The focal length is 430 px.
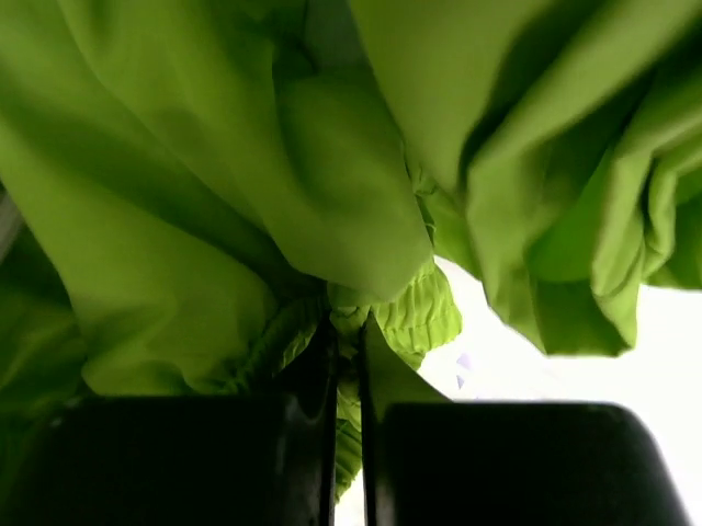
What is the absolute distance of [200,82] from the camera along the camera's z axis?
0.313ft

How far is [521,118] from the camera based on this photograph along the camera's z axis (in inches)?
3.90

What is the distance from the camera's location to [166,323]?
111mm

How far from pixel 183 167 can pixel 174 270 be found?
0.026 metres

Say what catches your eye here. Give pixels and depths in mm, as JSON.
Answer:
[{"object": "lime green shorts", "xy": [221, 164], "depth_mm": 103}]

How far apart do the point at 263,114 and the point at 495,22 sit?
5.4cm

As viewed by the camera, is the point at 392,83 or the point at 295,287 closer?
the point at 392,83

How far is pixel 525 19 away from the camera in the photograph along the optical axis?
0.089 metres

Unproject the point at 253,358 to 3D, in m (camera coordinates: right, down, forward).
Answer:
(-0.026, 0.025, 0.121)

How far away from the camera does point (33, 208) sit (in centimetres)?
9.9

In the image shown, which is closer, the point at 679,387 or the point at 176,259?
the point at 176,259

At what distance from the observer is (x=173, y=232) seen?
0.111 m

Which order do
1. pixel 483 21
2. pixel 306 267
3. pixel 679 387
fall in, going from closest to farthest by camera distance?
pixel 483 21 → pixel 306 267 → pixel 679 387

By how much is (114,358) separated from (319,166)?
0.234ft

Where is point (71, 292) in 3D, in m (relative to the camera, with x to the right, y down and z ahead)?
(-0.066, 0.005, 0.104)

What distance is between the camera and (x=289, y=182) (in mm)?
106

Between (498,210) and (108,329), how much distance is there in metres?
0.104

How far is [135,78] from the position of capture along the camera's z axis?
0.308ft
